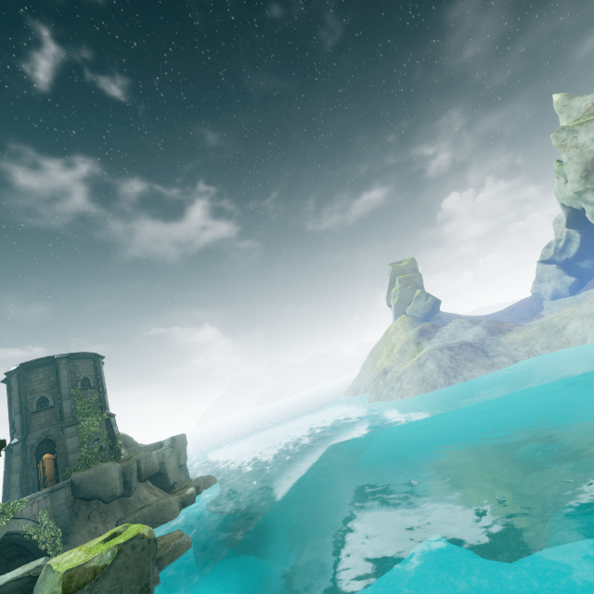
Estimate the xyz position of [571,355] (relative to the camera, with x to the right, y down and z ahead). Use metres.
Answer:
(28.47, 6.02, 30.83)

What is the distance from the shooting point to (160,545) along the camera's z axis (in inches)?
583

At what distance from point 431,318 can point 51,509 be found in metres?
62.7

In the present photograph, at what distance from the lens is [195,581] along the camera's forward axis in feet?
47.9

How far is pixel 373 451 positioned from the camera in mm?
31953

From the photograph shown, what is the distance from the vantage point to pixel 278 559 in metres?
26.4

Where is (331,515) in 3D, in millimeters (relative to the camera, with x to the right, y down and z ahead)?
(3572, 22435, 30484)

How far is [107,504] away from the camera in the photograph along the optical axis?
2161 centimetres

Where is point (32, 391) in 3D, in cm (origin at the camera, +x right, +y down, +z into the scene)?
(-2123, 757, 2388)

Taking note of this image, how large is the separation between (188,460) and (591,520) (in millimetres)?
84013

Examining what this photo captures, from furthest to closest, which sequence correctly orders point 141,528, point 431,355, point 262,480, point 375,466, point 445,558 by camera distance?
point 262,480
point 431,355
point 375,466
point 141,528
point 445,558

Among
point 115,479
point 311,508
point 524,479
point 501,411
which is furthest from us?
point 311,508

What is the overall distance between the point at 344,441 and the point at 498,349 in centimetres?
2520

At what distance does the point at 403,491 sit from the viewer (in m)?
25.9

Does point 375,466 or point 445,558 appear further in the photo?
point 375,466

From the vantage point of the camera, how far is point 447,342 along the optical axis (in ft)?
133

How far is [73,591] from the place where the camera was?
30.0ft

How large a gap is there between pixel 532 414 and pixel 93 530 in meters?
34.7

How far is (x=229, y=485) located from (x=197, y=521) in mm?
35502

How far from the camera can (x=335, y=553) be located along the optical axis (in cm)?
2209

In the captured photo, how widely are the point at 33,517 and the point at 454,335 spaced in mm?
47364

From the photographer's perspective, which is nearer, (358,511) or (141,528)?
(141,528)

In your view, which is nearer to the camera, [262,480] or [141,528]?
[141,528]
